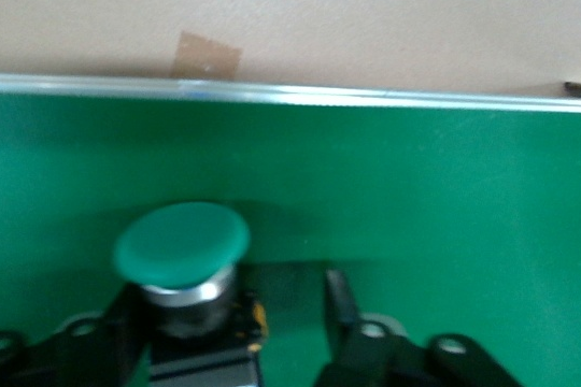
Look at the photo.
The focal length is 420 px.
Looking at the picture, what's the actual width of the green button (cm)?
3.9 cm.
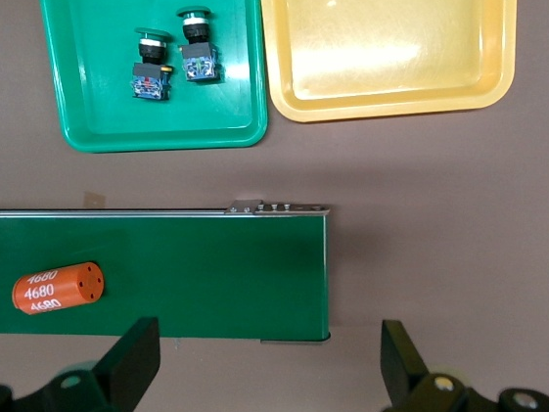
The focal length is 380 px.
Looking at the picture, what's the actual width of the orange cylinder (cm)?
4.3 cm.
